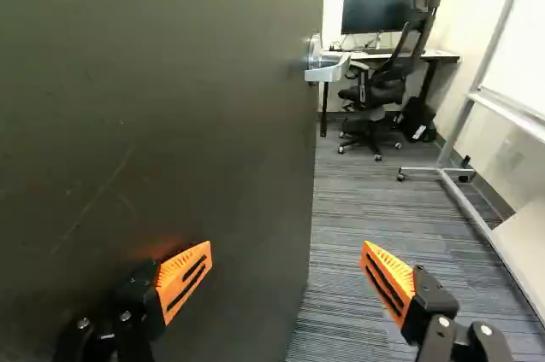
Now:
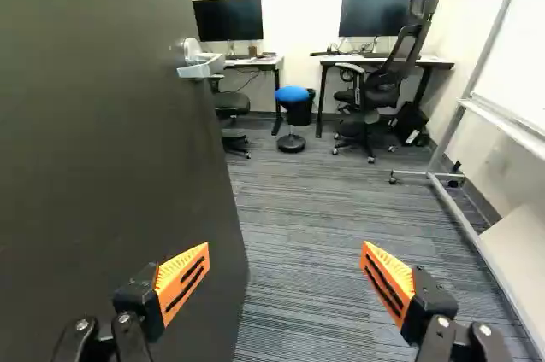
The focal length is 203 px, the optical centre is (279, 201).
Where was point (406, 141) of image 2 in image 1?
[413, 137]
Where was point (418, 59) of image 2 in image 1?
[423, 53]
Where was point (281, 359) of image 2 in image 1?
[294, 359]
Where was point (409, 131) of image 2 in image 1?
[416, 126]
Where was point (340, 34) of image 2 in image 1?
[343, 32]
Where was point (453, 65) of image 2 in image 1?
[458, 58]
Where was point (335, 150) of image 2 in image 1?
[341, 149]
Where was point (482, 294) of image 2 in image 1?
[496, 290]
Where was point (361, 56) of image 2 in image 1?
[365, 53]
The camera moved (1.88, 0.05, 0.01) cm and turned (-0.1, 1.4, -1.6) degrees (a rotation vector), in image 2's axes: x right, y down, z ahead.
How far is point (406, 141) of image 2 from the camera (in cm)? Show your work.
Match in image 1: (413, 137)
Lens distortion: small
Without the rotation = (413, 137) rotated by (0.1, -1.4, 1.6) degrees = (408, 141)
Parallax in x = 408 − 406 = 2 px, too small to triangulate
Estimated depth ≈ 218.0 cm
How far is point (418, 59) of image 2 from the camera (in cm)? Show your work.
Match in image 1: (423, 53)
Lens distortion: small
Without the rotation = (423, 53) rotated by (0.1, -1.4, 1.6) degrees = (420, 59)
Parallax in x = 420 − 418 = 2 px, too small to triangulate
Estimated depth ≈ 195.9 cm
